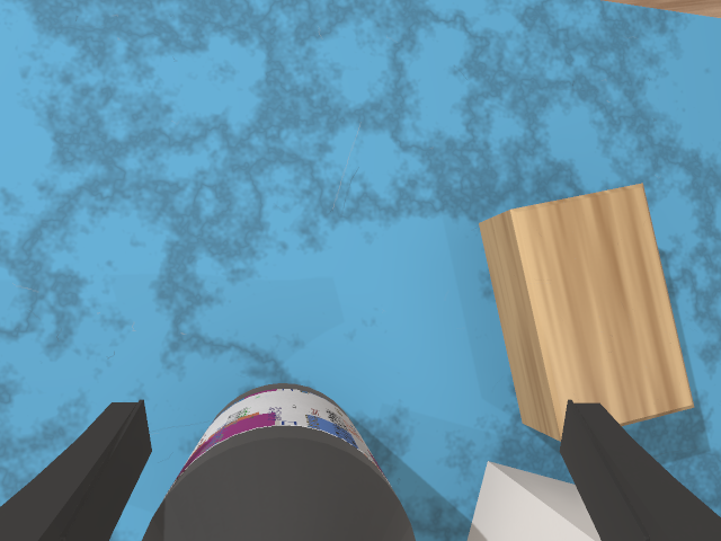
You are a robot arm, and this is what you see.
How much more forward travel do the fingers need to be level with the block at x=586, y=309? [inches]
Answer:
2.5 in along the approach axis.
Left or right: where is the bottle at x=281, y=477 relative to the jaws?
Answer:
Should be left.
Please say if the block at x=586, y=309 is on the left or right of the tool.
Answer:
Right, I think.
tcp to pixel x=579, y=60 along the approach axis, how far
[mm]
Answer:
Something like 137 mm.
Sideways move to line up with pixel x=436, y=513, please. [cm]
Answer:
2.8 cm right or so.
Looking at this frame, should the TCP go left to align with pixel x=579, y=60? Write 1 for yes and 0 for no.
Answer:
0
